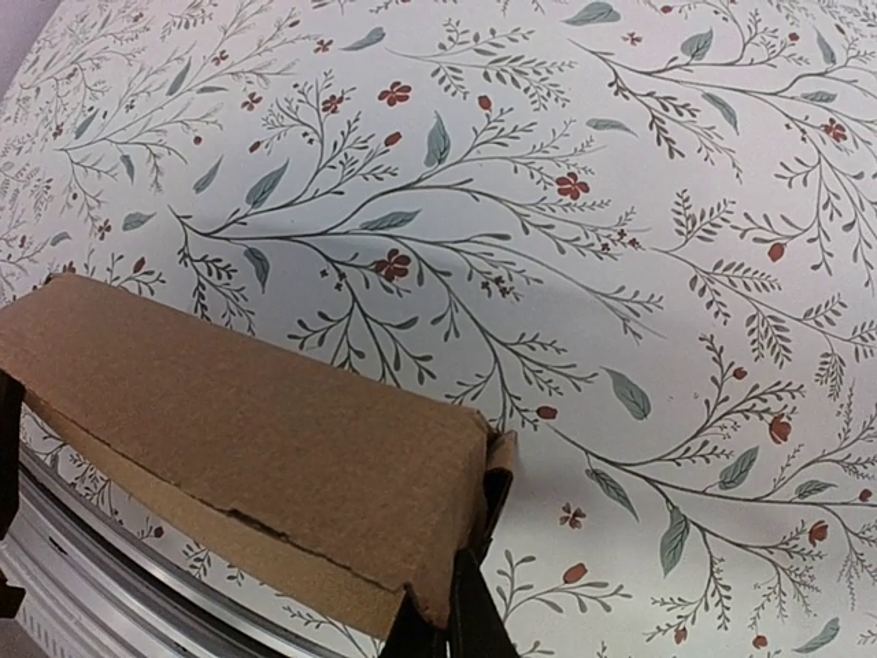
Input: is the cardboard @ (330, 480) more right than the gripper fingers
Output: No
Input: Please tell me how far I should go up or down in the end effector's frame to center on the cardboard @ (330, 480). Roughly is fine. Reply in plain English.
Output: Viewed through the wrist-mounted camera, the cardboard @ (330, 480) is displaced vertically from the gripper's boresight by 2 centimeters up.
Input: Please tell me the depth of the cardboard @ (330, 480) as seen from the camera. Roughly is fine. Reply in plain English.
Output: The z-distance from the camera to the cardboard @ (330, 480) is 9 centimeters.
